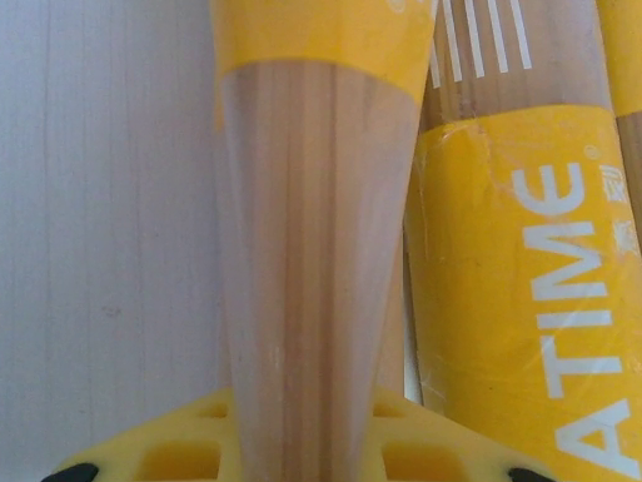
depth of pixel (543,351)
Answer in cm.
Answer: 11.3 cm.
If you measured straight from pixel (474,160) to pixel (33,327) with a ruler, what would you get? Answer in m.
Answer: 0.111 m.
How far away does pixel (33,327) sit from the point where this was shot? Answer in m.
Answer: 0.105 m.
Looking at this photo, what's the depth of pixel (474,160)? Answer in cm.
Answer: 12.5 cm.
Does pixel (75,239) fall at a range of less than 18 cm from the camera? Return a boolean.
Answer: True
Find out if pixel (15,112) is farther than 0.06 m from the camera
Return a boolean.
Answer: True
